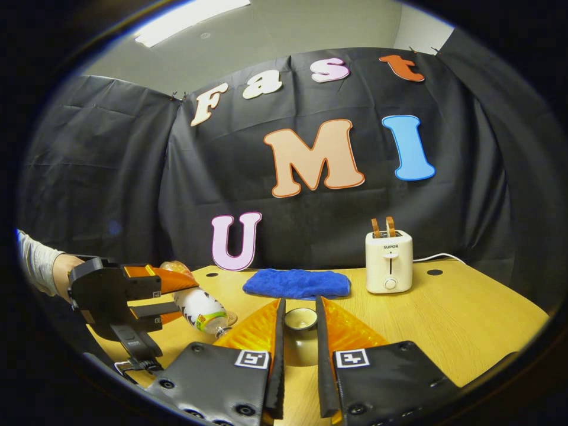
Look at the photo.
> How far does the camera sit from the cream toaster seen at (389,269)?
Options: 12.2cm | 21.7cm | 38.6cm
38.6cm
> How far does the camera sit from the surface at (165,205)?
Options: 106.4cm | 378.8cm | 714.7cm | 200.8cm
106.4cm
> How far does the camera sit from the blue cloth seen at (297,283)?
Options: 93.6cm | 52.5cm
52.5cm
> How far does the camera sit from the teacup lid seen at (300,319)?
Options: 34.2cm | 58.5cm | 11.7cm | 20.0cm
11.7cm
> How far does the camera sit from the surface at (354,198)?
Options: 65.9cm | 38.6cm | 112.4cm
65.9cm
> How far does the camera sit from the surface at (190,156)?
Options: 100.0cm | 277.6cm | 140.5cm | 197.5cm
100.0cm
